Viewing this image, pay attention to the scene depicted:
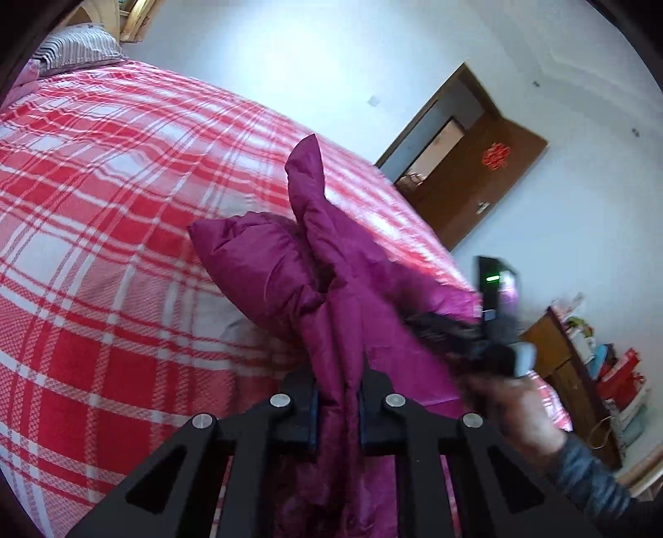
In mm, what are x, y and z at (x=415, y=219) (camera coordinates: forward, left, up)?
(952, -321, 258)

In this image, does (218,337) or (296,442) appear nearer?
(296,442)

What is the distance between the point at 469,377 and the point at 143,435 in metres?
0.264

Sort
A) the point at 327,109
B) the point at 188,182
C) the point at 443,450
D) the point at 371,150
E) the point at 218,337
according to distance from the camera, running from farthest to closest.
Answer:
the point at 371,150 > the point at 327,109 > the point at 188,182 > the point at 218,337 > the point at 443,450

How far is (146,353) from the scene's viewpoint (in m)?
0.125

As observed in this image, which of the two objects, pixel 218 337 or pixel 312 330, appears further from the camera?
pixel 218 337

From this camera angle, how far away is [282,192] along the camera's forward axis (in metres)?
0.396

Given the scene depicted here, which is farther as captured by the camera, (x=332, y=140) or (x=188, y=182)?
(x=332, y=140)

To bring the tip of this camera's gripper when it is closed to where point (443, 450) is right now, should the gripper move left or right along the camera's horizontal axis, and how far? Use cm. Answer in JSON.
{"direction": "right", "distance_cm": 3.5}

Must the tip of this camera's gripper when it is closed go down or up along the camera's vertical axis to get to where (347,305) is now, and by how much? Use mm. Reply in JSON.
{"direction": "up", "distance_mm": 26}

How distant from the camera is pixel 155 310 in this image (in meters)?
0.148

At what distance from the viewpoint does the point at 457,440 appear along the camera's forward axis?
2.46 inches

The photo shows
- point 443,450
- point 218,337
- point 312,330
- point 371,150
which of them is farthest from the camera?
point 371,150

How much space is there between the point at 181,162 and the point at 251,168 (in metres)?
0.135

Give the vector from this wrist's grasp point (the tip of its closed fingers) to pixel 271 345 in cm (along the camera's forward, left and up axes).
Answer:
(6.2, 4.9, -1.3)

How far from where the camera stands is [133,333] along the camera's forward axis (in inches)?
4.98

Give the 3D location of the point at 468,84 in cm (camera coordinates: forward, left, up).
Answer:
(182.8, -145.1, 216.5)

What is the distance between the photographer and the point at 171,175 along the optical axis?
0.255 m

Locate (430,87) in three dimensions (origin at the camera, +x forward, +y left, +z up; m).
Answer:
(1.738, -0.897, 1.850)

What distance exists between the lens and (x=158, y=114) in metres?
0.333

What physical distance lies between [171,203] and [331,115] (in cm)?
212.8

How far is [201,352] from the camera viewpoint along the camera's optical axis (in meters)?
0.153

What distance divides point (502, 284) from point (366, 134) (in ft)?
7.563

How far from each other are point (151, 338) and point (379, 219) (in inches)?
22.40

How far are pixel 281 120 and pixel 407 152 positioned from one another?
3494 mm

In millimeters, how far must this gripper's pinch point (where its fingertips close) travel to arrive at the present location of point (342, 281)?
37

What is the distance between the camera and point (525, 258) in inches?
66.98
